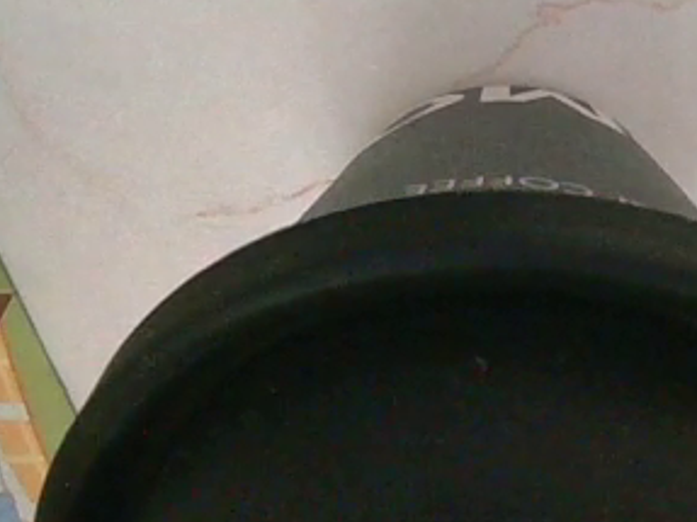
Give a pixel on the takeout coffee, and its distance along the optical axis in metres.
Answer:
[499,452], 0.064 metres

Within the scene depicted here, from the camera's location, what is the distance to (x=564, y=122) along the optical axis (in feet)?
0.475

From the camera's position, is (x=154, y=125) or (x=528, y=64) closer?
(x=528, y=64)

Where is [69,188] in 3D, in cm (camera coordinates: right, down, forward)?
(-5.7, -1.5, 20.9)

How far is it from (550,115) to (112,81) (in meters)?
0.090

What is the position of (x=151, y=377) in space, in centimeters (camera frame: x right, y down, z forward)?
(-1.5, 0.9, 7.9)

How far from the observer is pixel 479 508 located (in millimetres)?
60

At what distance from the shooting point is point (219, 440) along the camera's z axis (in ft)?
0.248

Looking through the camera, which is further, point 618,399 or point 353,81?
point 353,81

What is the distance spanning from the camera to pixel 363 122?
0.613ft

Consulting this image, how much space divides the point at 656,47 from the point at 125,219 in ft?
0.372

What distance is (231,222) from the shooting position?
0.666 feet

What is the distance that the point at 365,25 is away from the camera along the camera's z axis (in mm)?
179

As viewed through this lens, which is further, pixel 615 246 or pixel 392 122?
pixel 392 122

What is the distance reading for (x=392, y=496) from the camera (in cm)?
6.3

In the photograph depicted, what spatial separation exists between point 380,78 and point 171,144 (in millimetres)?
45

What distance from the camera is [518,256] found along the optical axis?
70 millimetres
